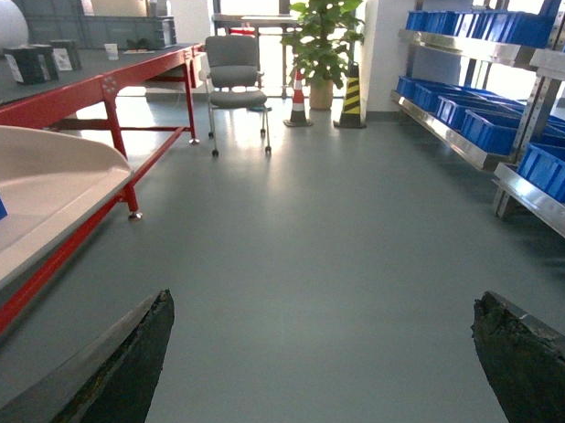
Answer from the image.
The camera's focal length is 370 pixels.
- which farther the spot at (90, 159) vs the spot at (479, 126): the spot at (479, 126)
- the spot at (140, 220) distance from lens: 2.17 m
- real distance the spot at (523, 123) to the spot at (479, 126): 0.28 m
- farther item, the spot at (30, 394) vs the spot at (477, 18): the spot at (477, 18)
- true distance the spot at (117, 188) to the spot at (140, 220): 1.96 m
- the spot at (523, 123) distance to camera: 1.96 m
